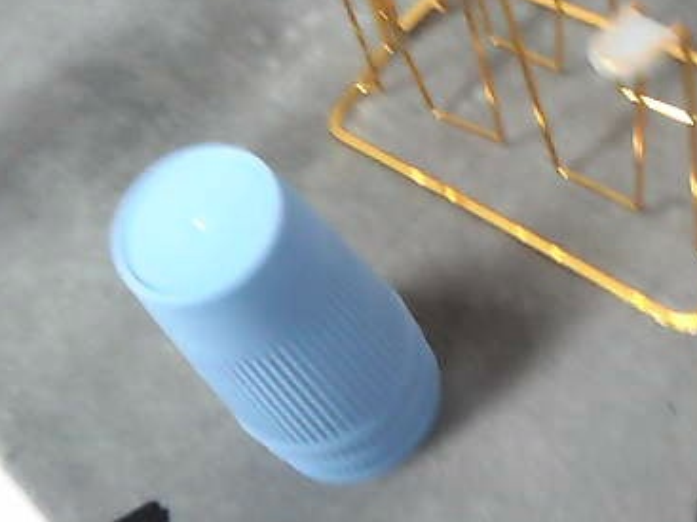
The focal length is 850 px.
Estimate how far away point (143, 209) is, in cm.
27.0
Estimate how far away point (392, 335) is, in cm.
33.4
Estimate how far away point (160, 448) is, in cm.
40.2
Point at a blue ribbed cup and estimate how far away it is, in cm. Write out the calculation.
Pixel: (310, 348)
Edge pixels: (207, 383), (345, 244)
Span in pixels = sqrt((345 - 207)**2 + (383 - 244)**2) = 196 px
Actual span ~ 6.9 cm
Depth = focal length * actual span / span in pixels = 850 * 6.9 / 196 = 29.9 cm
